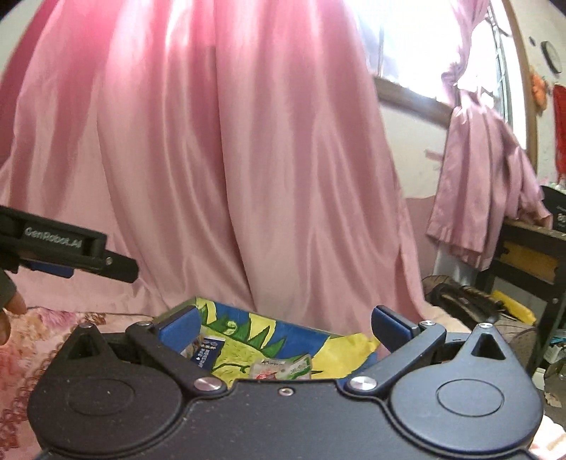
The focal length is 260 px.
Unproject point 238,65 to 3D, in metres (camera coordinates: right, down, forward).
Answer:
(-0.086, -0.327, 0.399)

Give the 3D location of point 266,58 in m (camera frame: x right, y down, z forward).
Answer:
(-0.036, -0.353, 0.412)

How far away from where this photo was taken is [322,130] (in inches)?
18.80

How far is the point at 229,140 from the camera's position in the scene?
433mm

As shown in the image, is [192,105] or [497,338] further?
[192,105]

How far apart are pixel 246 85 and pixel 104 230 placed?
0.444m

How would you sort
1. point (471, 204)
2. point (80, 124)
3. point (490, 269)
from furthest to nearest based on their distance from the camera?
point (490, 269), point (471, 204), point (80, 124)

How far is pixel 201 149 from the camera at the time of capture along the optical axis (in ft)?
1.592

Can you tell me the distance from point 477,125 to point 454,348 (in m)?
0.764

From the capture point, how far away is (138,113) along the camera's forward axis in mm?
421

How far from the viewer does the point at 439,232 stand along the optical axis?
646 millimetres

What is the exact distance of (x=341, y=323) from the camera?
469 millimetres

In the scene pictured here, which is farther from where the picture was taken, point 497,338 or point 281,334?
point 281,334

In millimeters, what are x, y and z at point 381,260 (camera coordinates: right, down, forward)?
(185, 31, 488)

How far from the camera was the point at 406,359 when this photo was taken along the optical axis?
65 millimetres

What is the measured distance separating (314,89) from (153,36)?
14.65 inches

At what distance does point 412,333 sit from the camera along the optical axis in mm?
91

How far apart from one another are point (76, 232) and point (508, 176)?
2.878ft

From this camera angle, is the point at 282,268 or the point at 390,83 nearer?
the point at 282,268

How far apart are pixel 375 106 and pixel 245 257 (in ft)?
1.200

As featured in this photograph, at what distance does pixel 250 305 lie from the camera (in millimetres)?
520

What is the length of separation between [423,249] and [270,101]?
55.0cm

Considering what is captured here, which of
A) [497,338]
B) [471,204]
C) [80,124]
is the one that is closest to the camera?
[497,338]
